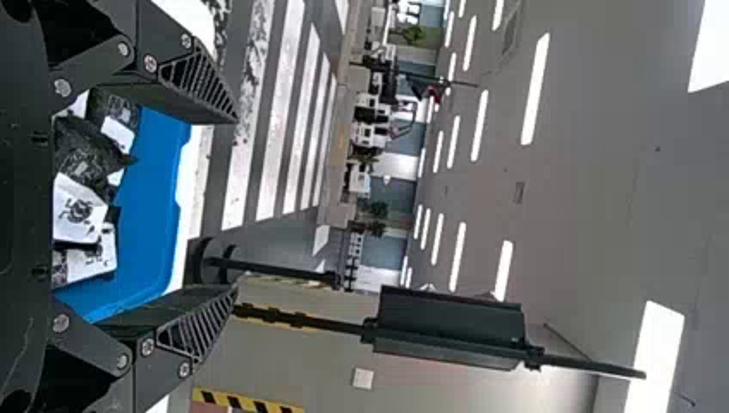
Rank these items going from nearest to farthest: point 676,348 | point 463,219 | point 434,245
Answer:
point 676,348
point 463,219
point 434,245

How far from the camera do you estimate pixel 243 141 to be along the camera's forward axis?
277.8 cm

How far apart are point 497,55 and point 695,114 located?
4644 millimetres

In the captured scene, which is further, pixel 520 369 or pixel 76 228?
pixel 520 369

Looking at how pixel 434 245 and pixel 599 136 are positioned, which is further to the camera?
pixel 434 245

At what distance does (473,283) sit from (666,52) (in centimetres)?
369.5

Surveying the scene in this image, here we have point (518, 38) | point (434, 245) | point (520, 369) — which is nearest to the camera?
point (520, 369)

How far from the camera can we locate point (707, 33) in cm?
202.9

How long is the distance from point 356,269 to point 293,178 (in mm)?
7201

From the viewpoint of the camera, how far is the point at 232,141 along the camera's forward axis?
2.600 metres

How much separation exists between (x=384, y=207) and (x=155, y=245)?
1072.6cm

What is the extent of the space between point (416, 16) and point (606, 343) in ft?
31.626

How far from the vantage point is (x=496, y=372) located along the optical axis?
244.5cm

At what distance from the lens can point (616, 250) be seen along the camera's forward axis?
2490 mm

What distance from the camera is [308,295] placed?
9.739 feet

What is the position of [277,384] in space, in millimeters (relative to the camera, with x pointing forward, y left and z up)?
(2515, 593, -1220)

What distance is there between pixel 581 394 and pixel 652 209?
1.282 meters

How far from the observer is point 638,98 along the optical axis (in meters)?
2.540

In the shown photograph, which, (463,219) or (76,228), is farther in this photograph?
(463,219)

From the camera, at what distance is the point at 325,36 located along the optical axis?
495.7cm

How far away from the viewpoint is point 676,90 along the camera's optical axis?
2186 mm

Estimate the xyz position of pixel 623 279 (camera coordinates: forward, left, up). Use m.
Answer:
(2.371, -1.661, -0.480)

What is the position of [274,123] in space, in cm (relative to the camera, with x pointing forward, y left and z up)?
(339.7, 82.8, 75.1)
